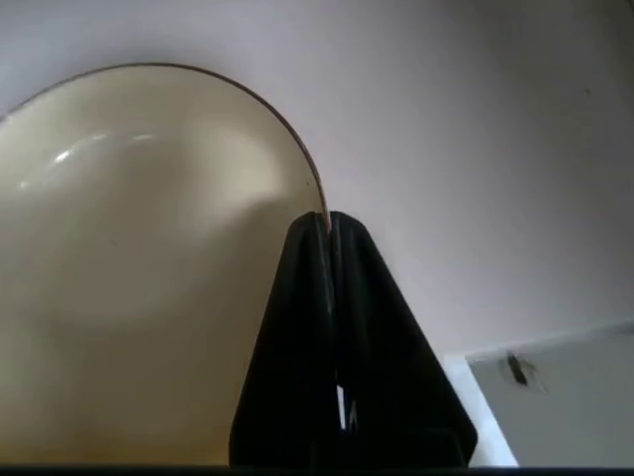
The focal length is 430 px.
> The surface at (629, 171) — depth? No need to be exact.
The surface at (629, 171) sits about 7 in away.
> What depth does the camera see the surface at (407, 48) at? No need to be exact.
Depth: 8 in.
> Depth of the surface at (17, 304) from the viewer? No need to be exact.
6 in or so.
